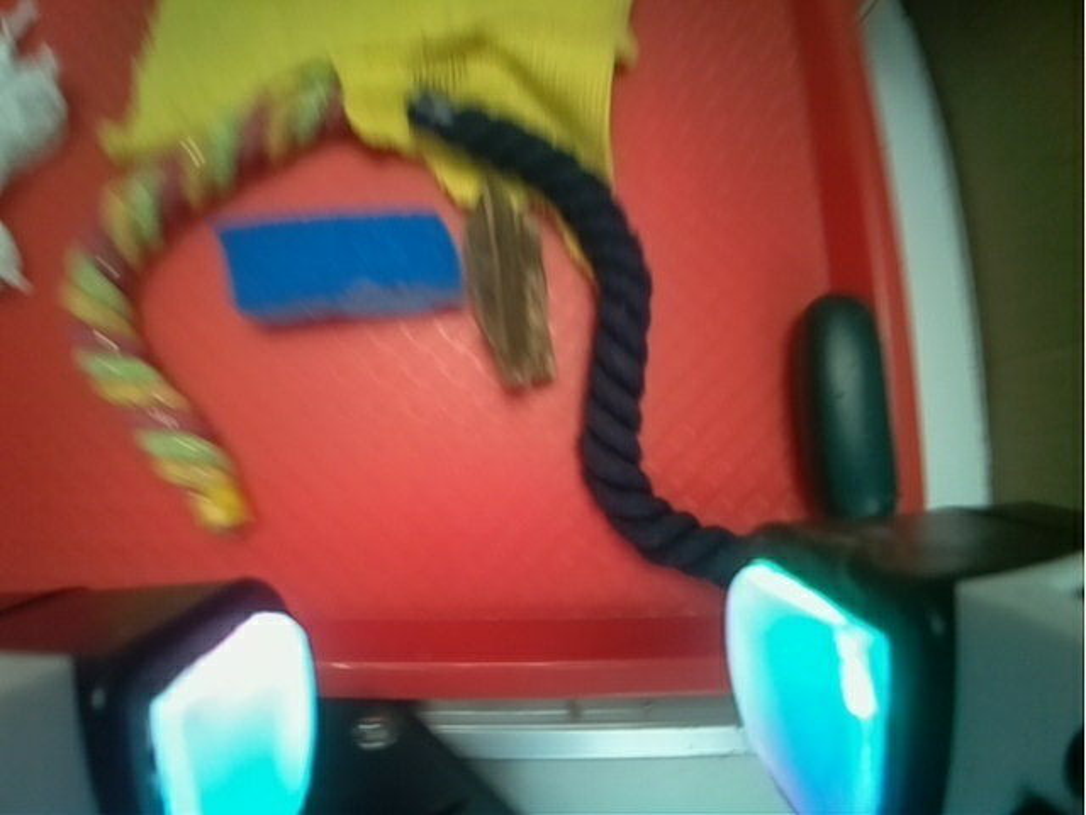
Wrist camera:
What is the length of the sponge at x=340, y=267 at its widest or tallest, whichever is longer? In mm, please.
Roughly 68 mm at its longest.
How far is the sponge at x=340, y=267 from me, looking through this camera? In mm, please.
The depth is 162 mm.
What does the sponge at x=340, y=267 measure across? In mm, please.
30 mm wide.
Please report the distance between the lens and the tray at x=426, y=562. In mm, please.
About 170 mm.
